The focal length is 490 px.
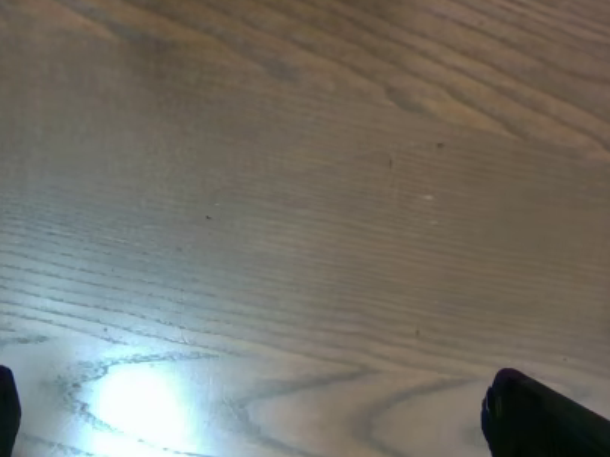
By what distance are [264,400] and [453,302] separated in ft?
0.503

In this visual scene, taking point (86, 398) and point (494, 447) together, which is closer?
point (494, 447)

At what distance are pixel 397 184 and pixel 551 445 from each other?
0.878 ft

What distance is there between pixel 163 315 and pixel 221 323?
0.124 feet

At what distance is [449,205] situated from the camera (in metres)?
0.356

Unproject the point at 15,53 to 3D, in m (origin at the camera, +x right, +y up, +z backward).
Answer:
(-0.158, 0.096, -0.250)

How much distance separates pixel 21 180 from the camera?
26.2 centimetres

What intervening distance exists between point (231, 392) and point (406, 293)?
14.0 cm

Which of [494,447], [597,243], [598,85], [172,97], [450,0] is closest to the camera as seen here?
[494,447]

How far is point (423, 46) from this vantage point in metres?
0.327

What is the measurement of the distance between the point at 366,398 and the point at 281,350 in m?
0.078

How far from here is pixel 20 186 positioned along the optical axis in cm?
26.2

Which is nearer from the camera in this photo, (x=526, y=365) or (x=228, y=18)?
(x=228, y=18)

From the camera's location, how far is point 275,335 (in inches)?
13.04

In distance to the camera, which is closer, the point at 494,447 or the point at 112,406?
the point at 494,447

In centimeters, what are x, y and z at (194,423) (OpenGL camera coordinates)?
(-7.5, -13.1, -32.4)

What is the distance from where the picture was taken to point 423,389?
37.8 cm

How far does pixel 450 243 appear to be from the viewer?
1.186 feet

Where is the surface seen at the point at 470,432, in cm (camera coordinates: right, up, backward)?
(12.7, -15.9, -39.9)

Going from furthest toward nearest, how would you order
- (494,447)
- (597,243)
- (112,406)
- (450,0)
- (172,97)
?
1. (597,243)
2. (450,0)
3. (112,406)
4. (172,97)
5. (494,447)

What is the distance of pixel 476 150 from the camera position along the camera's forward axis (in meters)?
0.354

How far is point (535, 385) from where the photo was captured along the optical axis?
0.089 meters
